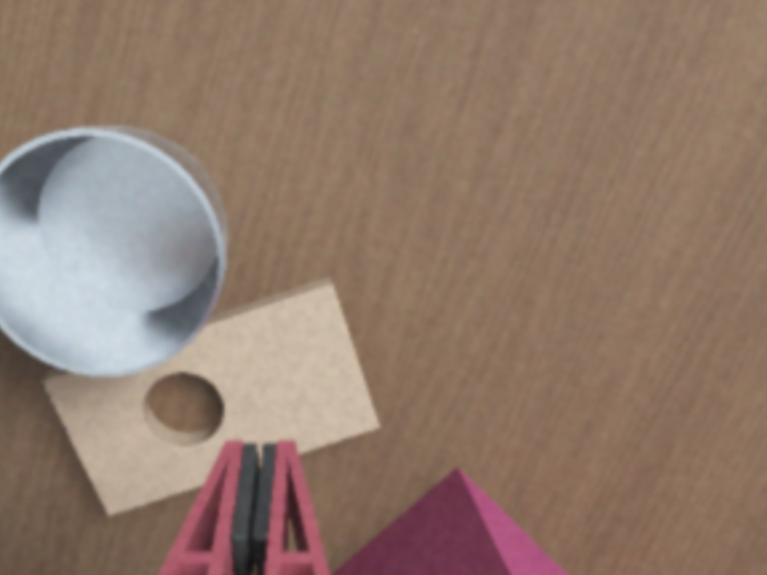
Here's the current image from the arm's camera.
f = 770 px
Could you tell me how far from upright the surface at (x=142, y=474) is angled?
90°
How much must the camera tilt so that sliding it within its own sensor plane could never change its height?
16°
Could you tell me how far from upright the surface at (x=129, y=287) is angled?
90°
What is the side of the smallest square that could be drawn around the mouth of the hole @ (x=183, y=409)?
20mm
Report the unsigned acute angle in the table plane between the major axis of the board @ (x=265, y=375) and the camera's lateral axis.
17°
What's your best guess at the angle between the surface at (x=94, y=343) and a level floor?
88°
